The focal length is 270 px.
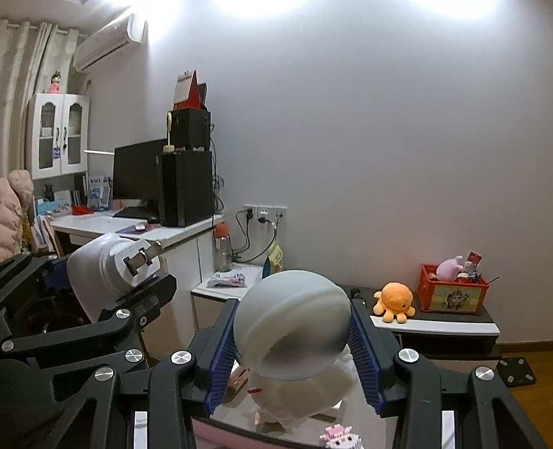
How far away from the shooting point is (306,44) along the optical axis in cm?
119.5

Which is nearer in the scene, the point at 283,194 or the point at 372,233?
the point at 372,233

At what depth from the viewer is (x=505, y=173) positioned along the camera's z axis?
994 millimetres

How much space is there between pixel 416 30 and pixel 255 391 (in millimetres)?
1580

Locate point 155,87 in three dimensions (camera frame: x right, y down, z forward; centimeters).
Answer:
(-83.6, -93.9, 155.0)

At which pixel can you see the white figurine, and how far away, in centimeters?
(293, 332), 8.3 centimeters

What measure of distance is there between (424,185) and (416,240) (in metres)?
0.279

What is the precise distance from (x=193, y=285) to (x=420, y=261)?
115.6 cm

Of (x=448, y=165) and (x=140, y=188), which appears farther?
(x=140, y=188)

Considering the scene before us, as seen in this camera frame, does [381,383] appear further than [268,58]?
No

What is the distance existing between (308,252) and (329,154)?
1.720ft

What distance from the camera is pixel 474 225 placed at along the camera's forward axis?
1.107m

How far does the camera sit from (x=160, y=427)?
0.046 meters

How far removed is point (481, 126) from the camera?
99.6cm

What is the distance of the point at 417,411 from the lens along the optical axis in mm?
48

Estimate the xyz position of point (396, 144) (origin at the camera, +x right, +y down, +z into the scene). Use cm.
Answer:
(57.1, -39.0, 117.1)

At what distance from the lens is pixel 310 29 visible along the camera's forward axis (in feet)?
3.832

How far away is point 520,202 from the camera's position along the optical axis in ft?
3.230
